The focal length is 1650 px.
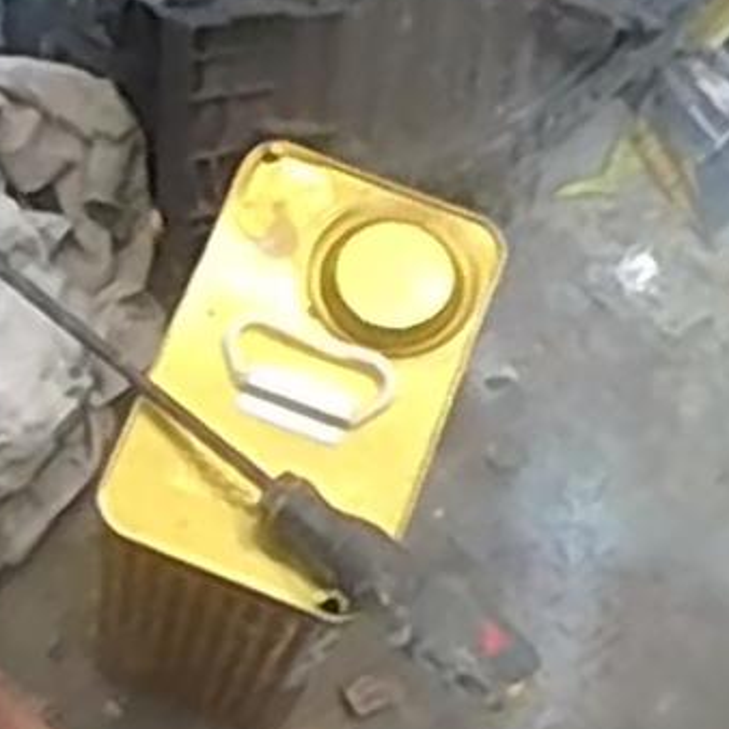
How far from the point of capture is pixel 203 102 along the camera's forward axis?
0.78 meters

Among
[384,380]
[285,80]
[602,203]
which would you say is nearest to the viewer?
[384,380]

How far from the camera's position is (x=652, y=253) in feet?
3.06

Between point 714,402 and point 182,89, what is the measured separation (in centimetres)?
33.6

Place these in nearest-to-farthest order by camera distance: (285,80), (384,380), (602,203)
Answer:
1. (384,380)
2. (285,80)
3. (602,203)

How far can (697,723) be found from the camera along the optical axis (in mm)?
818

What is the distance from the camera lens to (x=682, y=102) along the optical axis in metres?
0.95

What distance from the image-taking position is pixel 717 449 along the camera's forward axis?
88.8cm

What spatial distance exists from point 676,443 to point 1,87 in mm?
395

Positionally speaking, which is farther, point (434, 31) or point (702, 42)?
point (702, 42)

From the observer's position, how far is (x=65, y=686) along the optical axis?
0.78m

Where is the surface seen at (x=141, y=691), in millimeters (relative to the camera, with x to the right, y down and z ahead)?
(-107, 157, 782)

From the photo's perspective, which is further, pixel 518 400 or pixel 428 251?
pixel 518 400

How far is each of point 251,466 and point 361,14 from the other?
0.31 m

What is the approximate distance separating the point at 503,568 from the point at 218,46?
29.5 cm

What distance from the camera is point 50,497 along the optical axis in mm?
791

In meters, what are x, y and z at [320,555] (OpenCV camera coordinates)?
(-0.015, 0.064, 0.549)

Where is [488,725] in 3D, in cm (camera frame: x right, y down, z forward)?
(6.0, 17.6, 80.6)

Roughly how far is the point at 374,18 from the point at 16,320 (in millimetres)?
227

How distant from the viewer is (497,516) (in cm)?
85.0

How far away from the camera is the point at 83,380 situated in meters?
0.77

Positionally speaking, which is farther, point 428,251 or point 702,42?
point 702,42

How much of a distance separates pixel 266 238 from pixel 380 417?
0.262 feet
